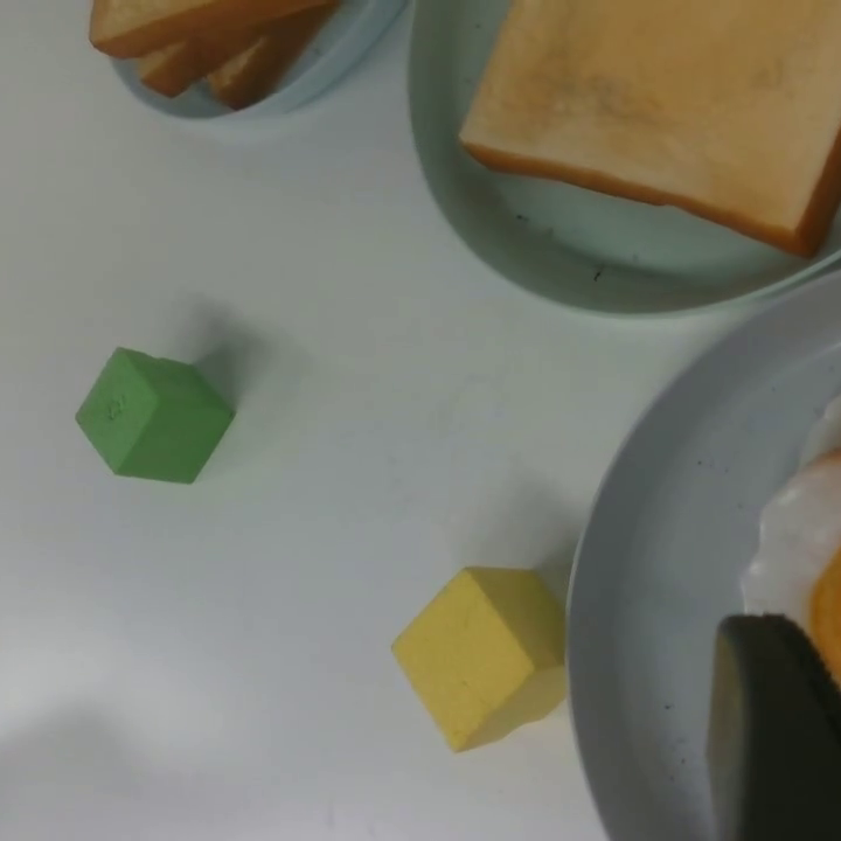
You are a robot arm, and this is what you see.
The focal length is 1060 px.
Want the grey plate at (707, 459) farther from the image centre? Push it from which side, left or right?
=> left
Pushing the grey plate at (707, 459) from its left side in the image, would it travel toward the edge or the middle of the photo?
=> the edge
For someone looking through this camera's viewfinder, is the green cube at (152, 416) on their left or right?
=> left
